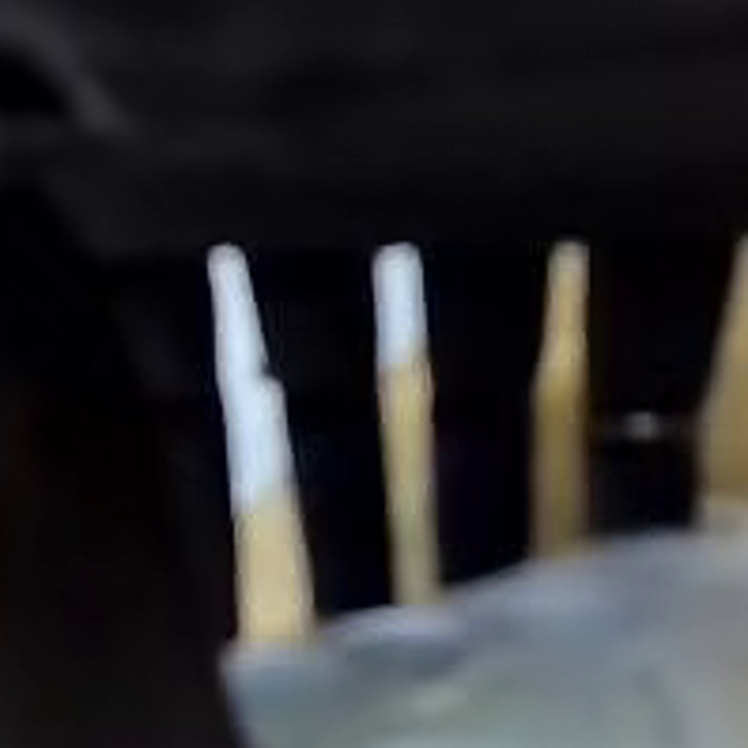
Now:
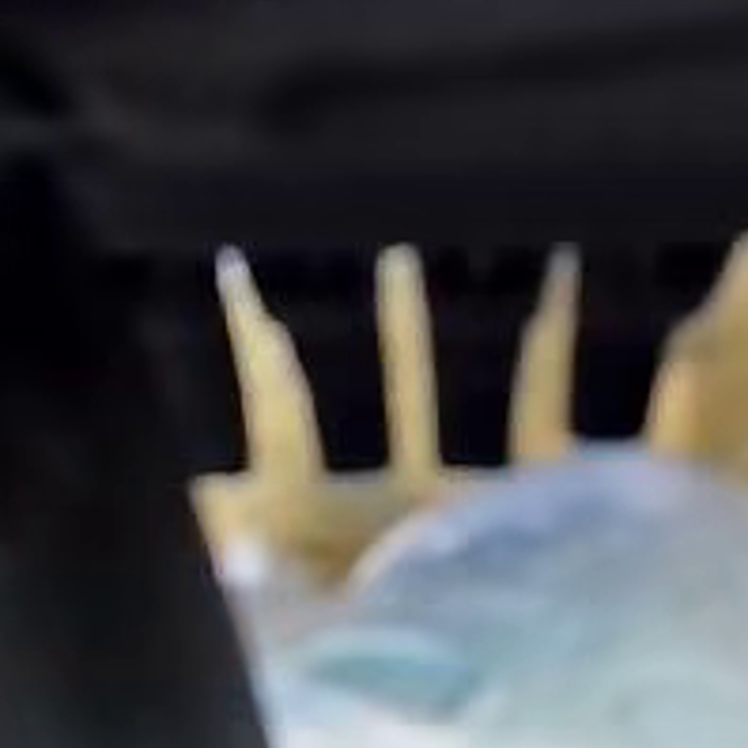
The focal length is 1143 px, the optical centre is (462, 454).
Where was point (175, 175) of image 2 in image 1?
on the gripper
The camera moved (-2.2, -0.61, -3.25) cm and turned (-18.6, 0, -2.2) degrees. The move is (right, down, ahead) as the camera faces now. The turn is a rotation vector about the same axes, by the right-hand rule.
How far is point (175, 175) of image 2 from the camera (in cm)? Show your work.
Same point in image 1: it moves with the camera, so can't triangulate
Depth by eye ≈ 6.1 cm
